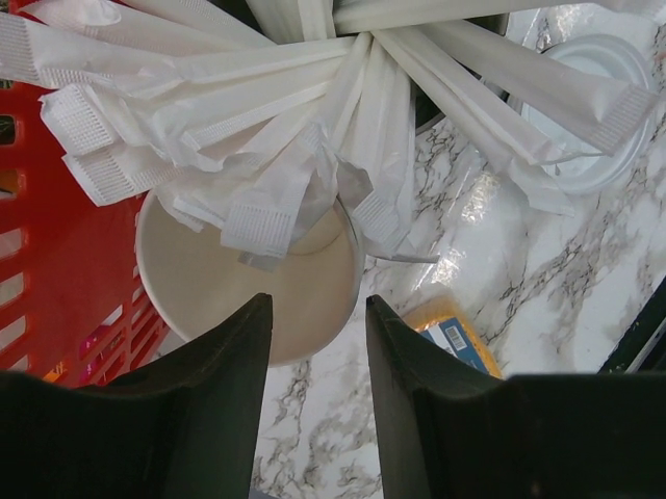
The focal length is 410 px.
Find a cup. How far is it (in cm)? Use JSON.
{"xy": [198, 283], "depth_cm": 18.2}
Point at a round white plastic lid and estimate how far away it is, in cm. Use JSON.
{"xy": [595, 54], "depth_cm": 24.6}
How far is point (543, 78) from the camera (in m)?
0.105
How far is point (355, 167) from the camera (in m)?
0.095
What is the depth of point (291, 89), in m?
0.136
